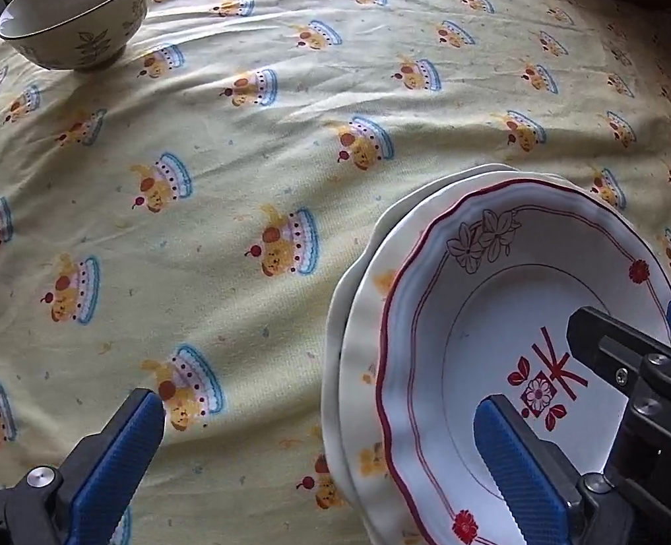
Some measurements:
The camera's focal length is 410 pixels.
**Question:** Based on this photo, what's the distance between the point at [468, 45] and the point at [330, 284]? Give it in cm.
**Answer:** About 24.2 centimeters

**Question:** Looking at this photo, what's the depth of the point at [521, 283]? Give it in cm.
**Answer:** About 17.7 centimeters

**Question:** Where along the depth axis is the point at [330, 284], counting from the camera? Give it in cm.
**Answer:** About 19.5 centimeters

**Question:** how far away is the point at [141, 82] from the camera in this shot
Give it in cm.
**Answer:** About 23.7 centimeters

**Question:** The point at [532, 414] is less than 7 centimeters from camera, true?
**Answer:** No

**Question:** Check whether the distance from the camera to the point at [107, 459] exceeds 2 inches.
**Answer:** Yes

